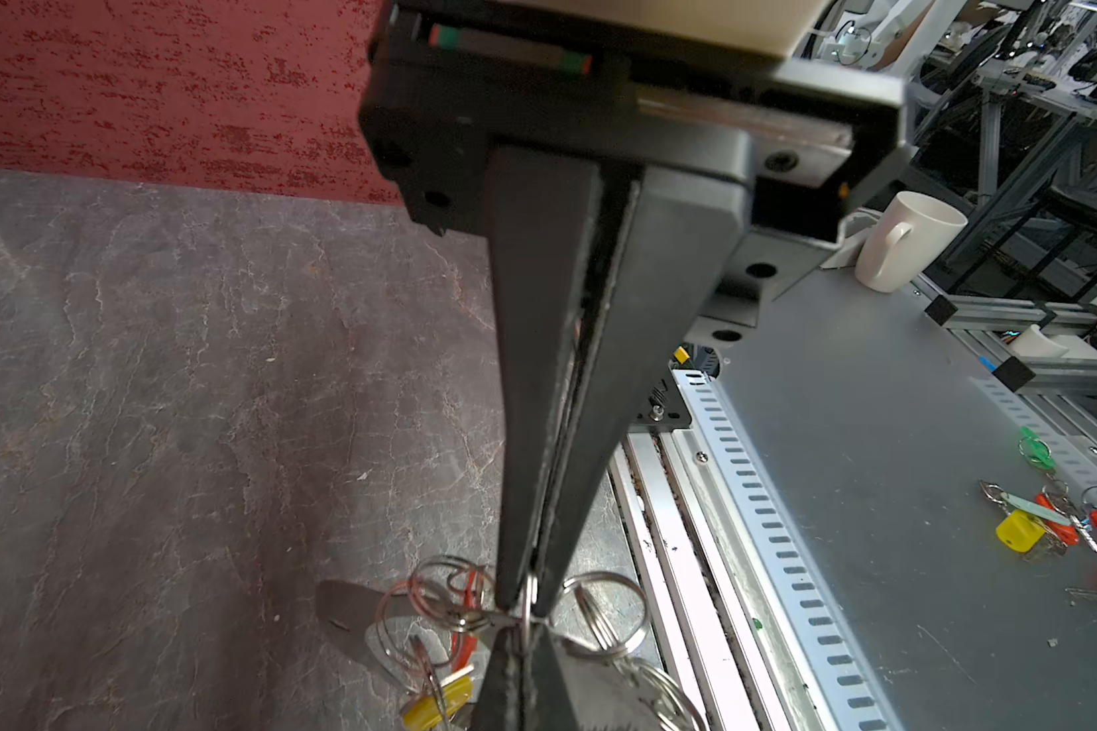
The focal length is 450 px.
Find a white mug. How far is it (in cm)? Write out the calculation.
Position in the image: (918, 227)
Opposite edges: (879, 221), (930, 263)
Size in the image = sqrt((930 - 879)**2 + (263 - 221)**2) = 66 px
Physical size ~ 8.2 cm
Distance = focal length * physical size / size in the image = 450 * 8.2 / 66 = 55.9 cm
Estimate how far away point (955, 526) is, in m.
0.370
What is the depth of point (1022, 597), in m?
0.336
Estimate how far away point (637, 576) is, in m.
0.308
